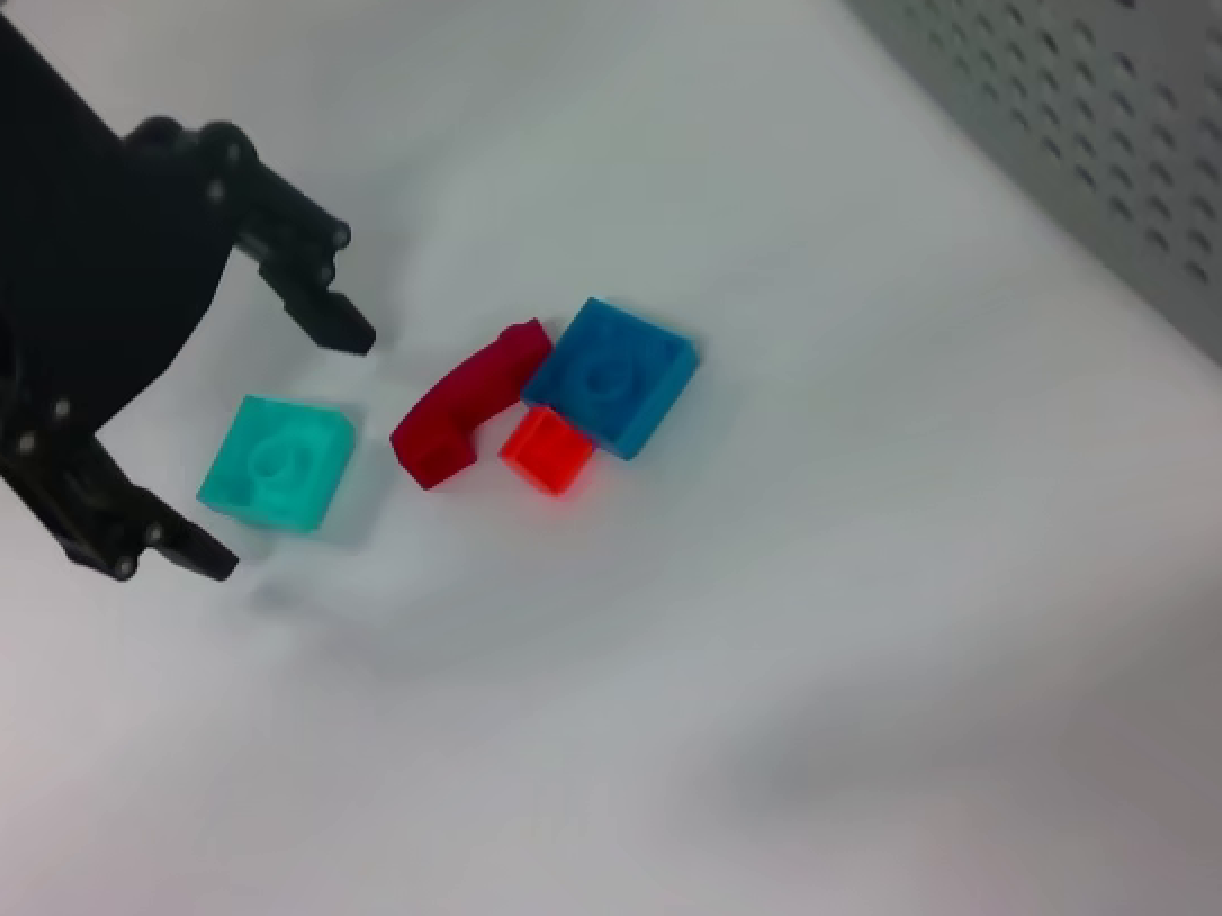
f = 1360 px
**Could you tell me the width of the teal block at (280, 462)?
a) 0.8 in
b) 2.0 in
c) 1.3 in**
c

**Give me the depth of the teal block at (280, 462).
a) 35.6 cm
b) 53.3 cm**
a

